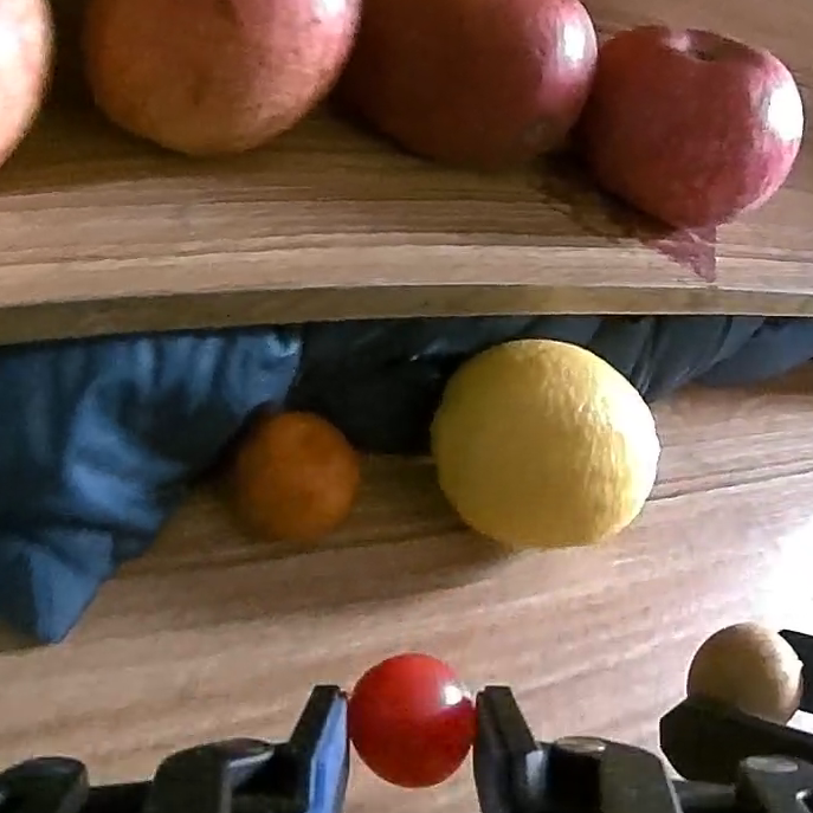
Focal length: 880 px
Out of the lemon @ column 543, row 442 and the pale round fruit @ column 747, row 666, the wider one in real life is the lemon.
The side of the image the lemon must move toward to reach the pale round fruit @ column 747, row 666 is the right.
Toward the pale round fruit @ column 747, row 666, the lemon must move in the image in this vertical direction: down.
